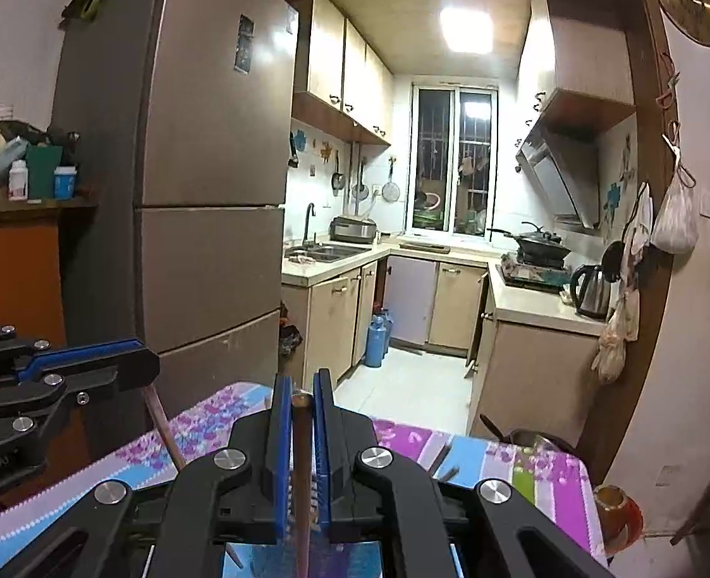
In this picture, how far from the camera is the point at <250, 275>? Around 1108 millimeters.
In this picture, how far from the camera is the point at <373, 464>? Around 81 millimeters.
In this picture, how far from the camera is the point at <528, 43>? Around 1820 millimeters.
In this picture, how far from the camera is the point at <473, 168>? Around 3247 millimeters.
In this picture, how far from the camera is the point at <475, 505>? Around 73 millimeters.
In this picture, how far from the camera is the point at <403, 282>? Around 3015 millimeters.
